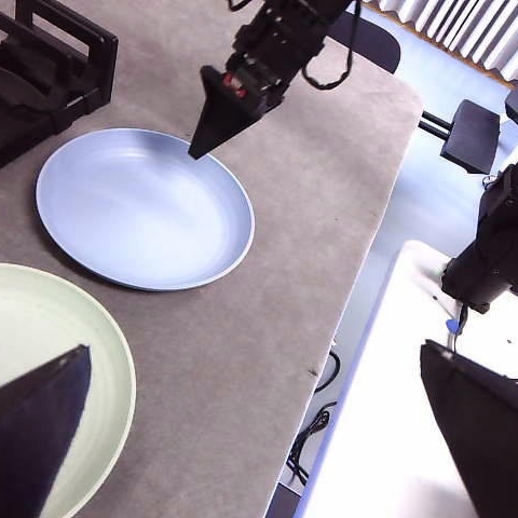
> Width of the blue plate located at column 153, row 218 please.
200 millimetres
